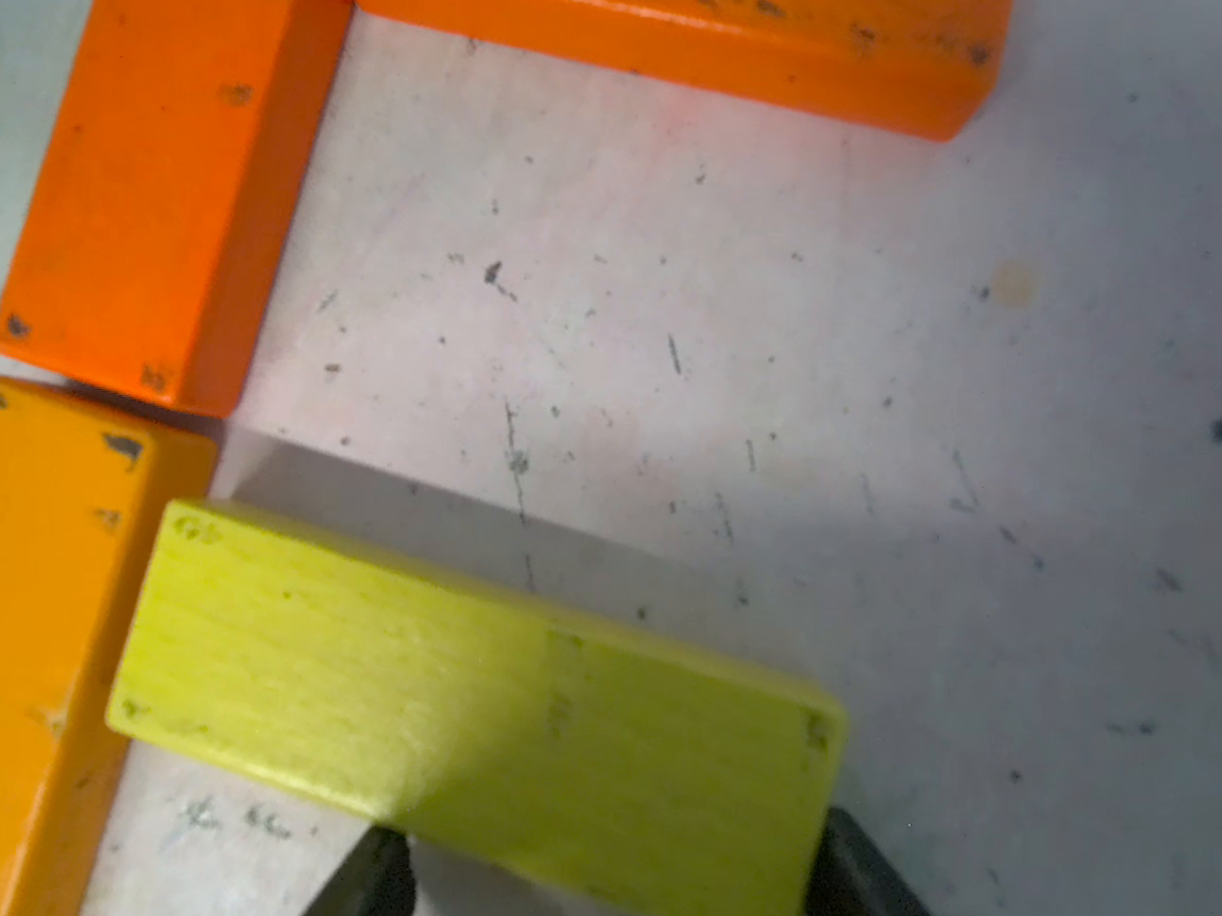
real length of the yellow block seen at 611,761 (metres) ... 0.086
